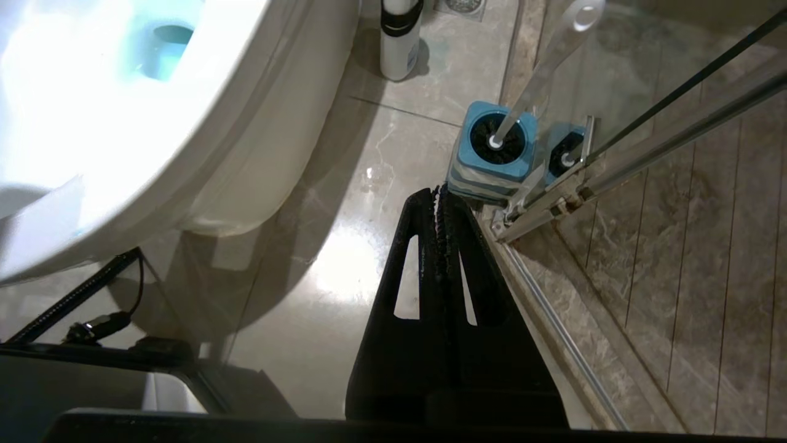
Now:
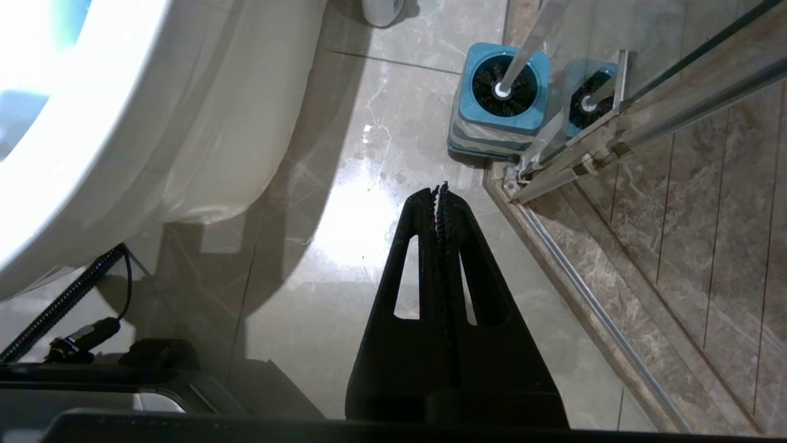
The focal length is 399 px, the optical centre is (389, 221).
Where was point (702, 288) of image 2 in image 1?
[666, 334]
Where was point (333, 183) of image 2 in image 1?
[339, 211]
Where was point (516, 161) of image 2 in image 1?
[504, 205]
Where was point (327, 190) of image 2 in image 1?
[333, 216]
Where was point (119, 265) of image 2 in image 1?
[132, 268]
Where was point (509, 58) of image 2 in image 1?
[502, 116]
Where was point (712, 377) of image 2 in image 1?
[674, 419]
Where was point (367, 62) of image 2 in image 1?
[380, 109]
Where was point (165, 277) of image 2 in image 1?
[174, 283]
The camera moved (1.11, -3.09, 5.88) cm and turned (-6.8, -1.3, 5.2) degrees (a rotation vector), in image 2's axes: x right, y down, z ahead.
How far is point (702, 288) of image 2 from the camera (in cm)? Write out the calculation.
In image 1: (666, 334)
Lens distortion: too large to triangulate
Depth by eye ≈ 55.8 cm
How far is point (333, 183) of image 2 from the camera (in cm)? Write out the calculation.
In image 1: (339, 211)
Lens distortion: small
Without the rotation = (339, 211) rotated by (6.8, 1.3, -5.2) degrees = (345, 168)
Disparity in y = 168 - 183 = -15 px
Pixels from centre = 168 - 221 = -53 px
Depth = (focal length × move down - pixels from centre × move ahead) / disparity = (399 × (-3.09) - (-53) × 5.88) / (-15) = (-1232.91 - (-311.64)) / (-15) = -921.27 / (-15) = 61.4 cm
